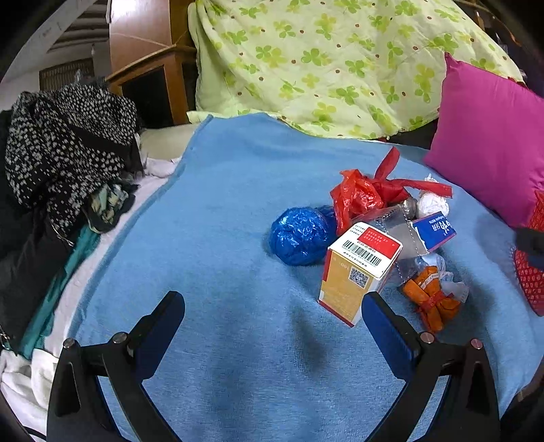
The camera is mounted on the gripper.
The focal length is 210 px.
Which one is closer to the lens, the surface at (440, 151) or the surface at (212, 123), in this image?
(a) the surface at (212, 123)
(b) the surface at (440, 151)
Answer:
(b) the surface at (440, 151)
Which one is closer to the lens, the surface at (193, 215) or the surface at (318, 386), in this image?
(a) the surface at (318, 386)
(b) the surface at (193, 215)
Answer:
(a) the surface at (318, 386)
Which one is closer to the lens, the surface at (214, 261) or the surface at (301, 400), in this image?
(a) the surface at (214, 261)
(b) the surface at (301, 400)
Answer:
(b) the surface at (301, 400)
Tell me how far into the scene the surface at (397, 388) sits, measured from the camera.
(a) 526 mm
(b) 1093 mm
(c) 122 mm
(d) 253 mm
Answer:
(c) 122 mm
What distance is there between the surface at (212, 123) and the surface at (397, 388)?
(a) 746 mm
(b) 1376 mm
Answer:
(a) 746 mm
